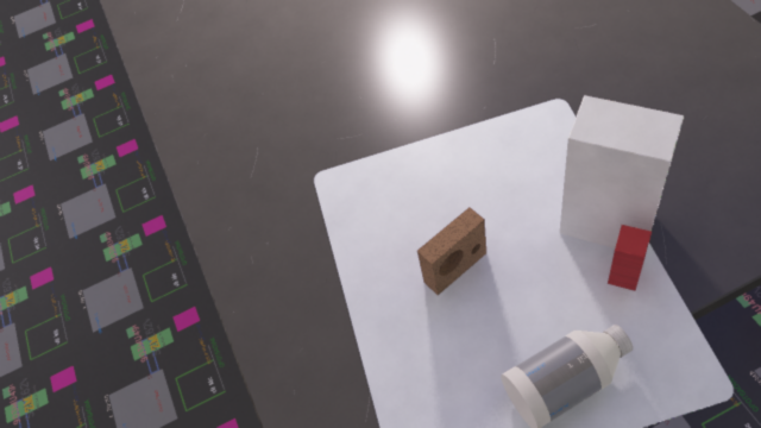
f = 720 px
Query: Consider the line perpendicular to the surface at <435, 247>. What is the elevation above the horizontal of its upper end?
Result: About 90 degrees
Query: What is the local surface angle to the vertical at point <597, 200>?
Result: About 0 degrees
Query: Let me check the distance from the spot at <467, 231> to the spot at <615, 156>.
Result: About 6.7 in
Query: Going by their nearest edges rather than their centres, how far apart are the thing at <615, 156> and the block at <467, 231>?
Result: About 3.4 in
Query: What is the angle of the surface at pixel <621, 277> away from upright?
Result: About 0 degrees
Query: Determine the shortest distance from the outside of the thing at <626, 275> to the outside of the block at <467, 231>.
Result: About 5.3 in
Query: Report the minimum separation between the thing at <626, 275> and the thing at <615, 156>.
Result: About 0.5 in
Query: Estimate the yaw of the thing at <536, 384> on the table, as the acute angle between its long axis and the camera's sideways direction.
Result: About 29 degrees
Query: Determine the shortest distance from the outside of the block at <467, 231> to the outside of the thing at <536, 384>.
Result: About 5.0 in
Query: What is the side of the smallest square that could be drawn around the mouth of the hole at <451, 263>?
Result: About 1.4 in
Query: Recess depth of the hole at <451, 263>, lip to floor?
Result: About 0.5 in
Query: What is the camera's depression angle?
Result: About 55 degrees
